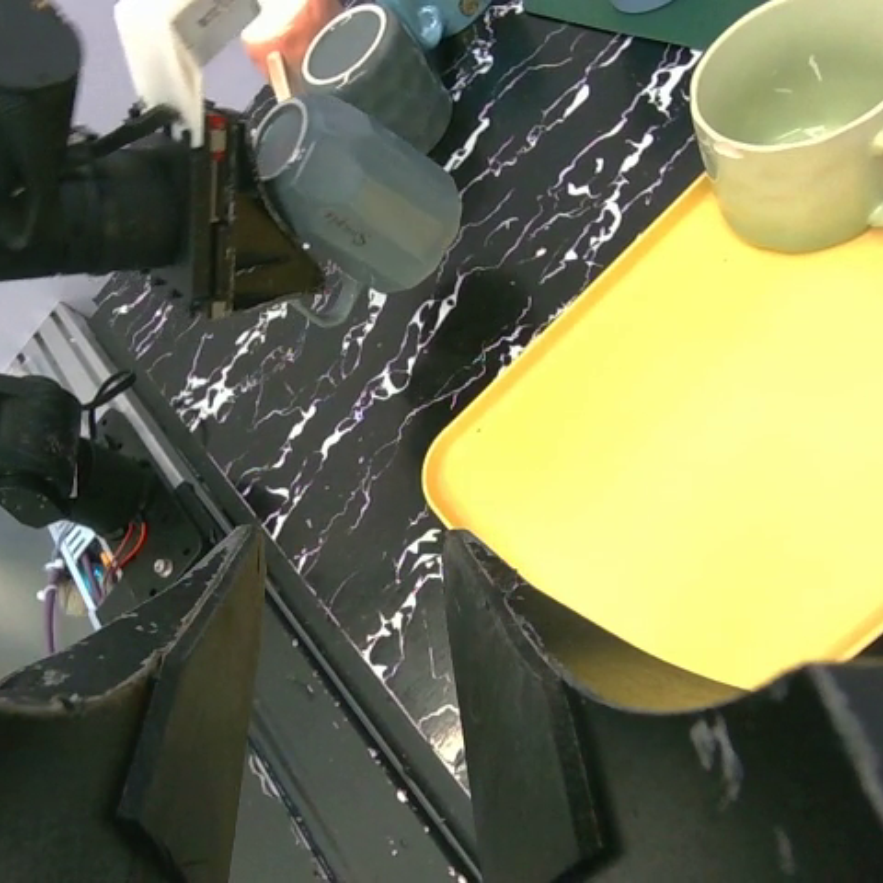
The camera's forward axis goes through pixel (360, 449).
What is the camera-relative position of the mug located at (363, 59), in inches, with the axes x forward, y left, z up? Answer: (19.1, -0.1, 10.4)
